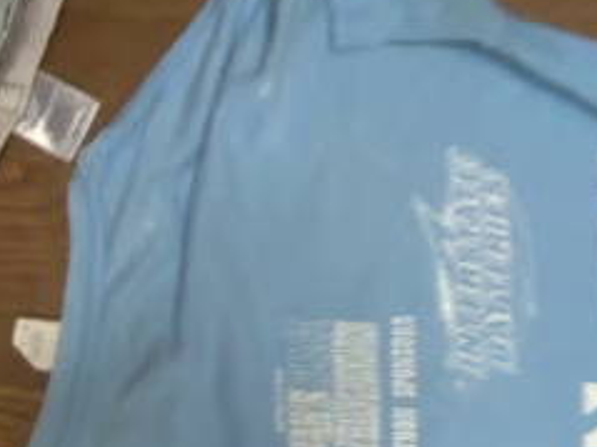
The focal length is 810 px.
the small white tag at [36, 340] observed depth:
0.430 m
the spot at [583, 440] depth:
0.438 m
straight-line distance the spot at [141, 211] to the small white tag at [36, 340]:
0.090 m
